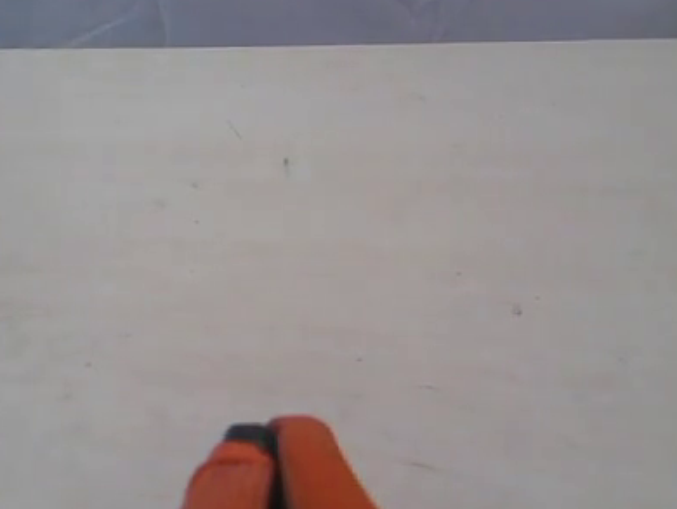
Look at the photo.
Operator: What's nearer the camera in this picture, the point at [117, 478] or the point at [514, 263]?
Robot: The point at [117, 478].
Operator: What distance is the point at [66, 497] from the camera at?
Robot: 32.3 centimetres.
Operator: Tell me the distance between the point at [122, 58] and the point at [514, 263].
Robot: 37.6 centimetres.
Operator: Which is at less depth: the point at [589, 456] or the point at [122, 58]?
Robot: The point at [589, 456].
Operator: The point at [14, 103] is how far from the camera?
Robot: 60.2 centimetres.
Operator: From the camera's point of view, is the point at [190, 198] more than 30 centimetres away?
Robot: Yes.
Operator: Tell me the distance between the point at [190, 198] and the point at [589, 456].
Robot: 26.3 centimetres.
